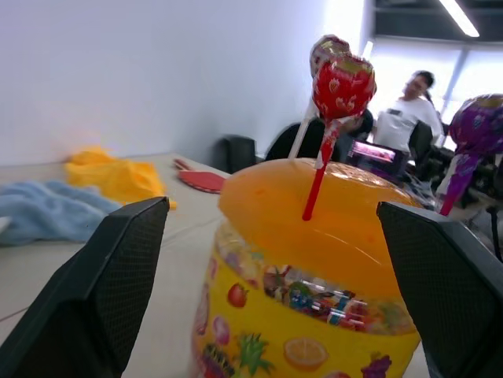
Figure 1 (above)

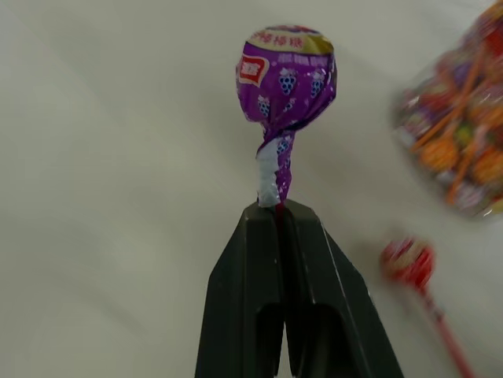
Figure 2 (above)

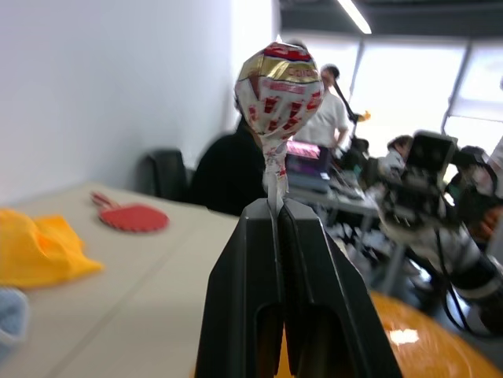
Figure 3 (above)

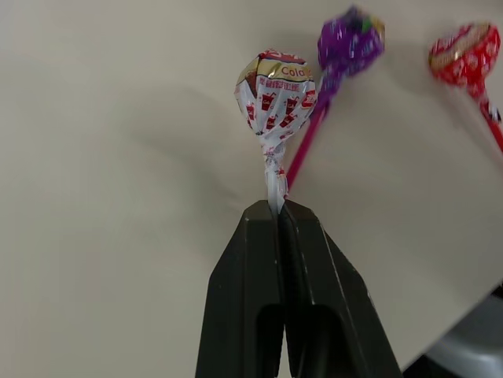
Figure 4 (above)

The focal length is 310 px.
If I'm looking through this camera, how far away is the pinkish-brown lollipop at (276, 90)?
The pinkish-brown lollipop at (276, 90) has a depth from the camera of 95 millimeters.
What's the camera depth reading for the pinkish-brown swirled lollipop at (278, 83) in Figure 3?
The distance from the camera to the pinkish-brown swirled lollipop at (278, 83) in Figure 3 is 99 millimeters.
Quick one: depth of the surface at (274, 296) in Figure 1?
The surface at (274, 296) in Figure 1 lies at roughly 153 millimeters from the camera.
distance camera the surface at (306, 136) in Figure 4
In camera coordinates, the surface at (306, 136) in Figure 4 has a depth of 122 millimeters.
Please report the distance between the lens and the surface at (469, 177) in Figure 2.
The distance from the camera to the surface at (469, 177) in Figure 2 is 212 millimeters.
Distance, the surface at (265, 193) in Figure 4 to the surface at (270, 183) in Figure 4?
Measured in 3D, the distance from the surface at (265, 193) in Figure 4 to the surface at (270, 183) in Figure 4 is 12 millimeters.
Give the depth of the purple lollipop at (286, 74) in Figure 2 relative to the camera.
The camera depth at the purple lollipop at (286, 74) in Figure 2 is 79 millimeters.
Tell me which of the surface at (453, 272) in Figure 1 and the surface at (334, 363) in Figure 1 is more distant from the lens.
When the surface at (453, 272) in Figure 1 and the surface at (334, 363) in Figure 1 are compared by camera distance, the farther is the surface at (334, 363) in Figure 1.
